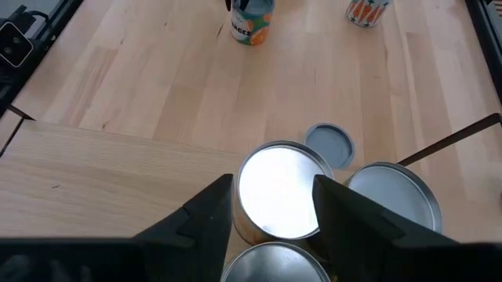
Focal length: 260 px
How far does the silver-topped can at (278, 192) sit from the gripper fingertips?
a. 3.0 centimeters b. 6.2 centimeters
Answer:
b
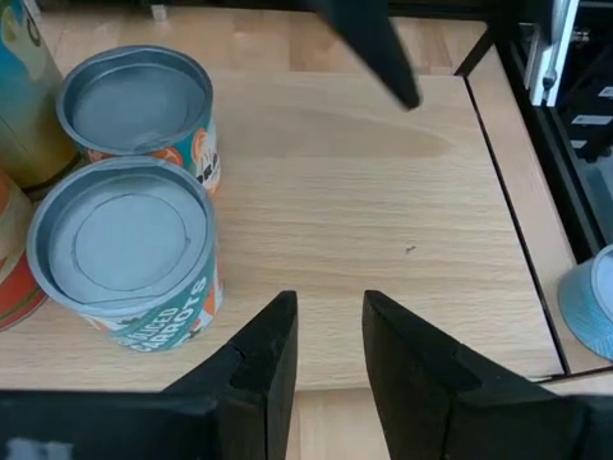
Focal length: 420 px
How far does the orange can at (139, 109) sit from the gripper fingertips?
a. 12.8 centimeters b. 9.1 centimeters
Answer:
a
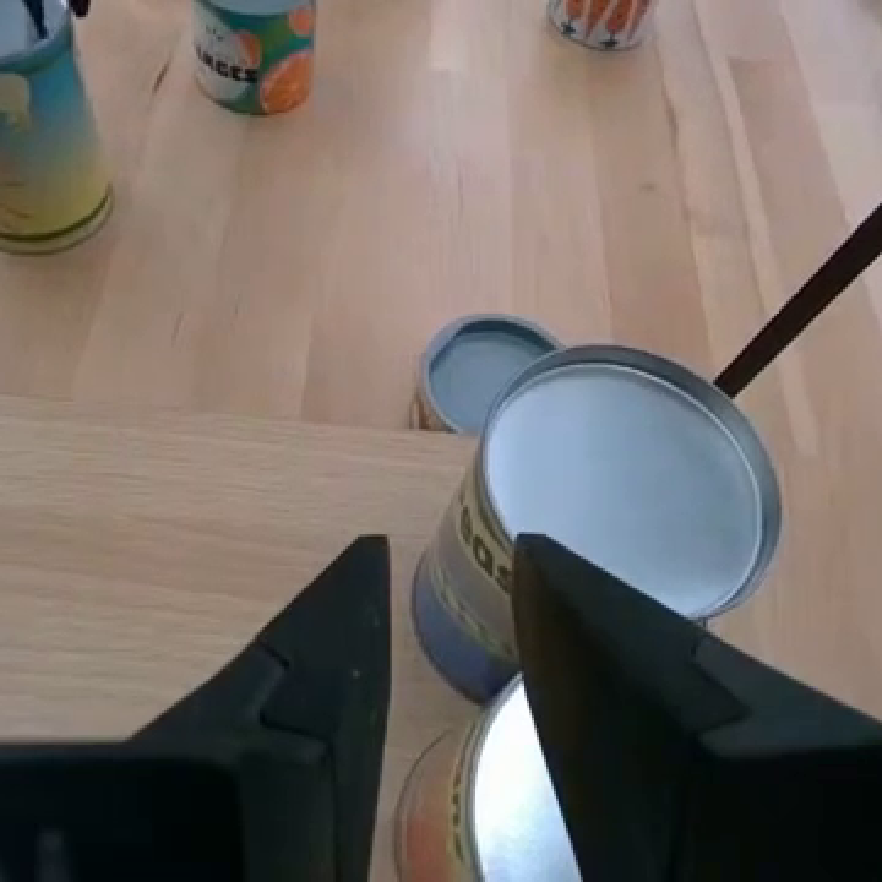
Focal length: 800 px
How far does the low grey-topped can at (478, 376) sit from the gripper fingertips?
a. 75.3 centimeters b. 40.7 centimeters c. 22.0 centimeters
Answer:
c
